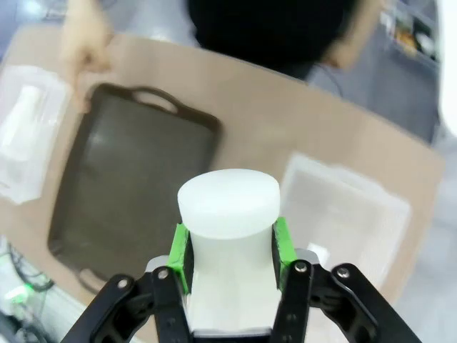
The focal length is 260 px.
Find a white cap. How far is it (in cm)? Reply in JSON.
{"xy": [229, 204], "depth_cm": 12.0}
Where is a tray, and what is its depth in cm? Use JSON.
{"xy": [137, 149], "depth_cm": 46.0}
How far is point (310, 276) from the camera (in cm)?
9.7
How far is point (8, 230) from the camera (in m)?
0.499
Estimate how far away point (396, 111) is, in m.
1.216
